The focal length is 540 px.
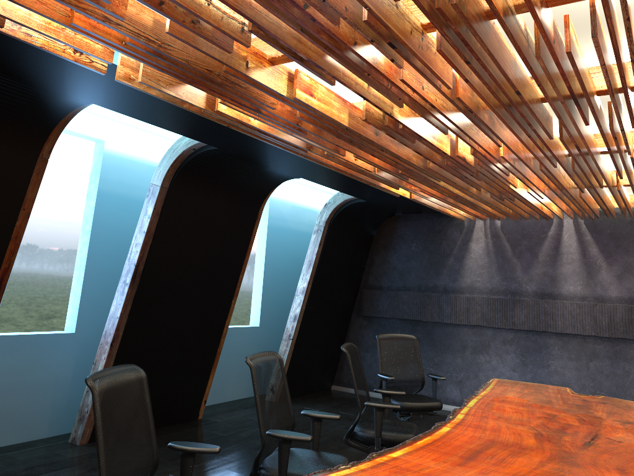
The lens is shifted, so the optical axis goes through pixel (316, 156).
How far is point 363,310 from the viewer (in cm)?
952

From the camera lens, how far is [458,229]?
8.98 metres

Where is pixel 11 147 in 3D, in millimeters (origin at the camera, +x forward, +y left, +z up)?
(4435, 2496, 76)

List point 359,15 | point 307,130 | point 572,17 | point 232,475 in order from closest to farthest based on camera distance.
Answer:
point 359,15 < point 572,17 < point 307,130 < point 232,475

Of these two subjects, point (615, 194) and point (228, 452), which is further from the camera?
point (615, 194)

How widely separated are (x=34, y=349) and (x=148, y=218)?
1.81 metres

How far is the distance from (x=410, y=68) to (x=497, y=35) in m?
0.57

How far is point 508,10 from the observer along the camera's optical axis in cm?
255

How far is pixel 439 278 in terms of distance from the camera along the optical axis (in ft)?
29.4

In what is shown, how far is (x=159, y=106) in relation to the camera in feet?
14.3

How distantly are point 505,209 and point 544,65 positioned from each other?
5187 mm

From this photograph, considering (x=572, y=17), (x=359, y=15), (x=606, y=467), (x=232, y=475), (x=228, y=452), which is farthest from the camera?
(x=228, y=452)

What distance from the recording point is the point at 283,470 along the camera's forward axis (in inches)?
131

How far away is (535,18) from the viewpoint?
2.41 m

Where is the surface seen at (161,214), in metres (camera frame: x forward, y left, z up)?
(5.82, 1.67, -0.62)

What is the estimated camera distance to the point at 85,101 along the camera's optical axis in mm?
4357

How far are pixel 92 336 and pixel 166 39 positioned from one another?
4.57 meters

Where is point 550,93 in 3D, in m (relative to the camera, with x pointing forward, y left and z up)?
(3.38, -1.45, 0.39)

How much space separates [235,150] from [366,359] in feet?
17.7

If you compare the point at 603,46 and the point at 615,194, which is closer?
the point at 603,46

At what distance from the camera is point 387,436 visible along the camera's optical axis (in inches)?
175

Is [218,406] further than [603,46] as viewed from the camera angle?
Yes

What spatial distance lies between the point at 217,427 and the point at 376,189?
3.54 metres
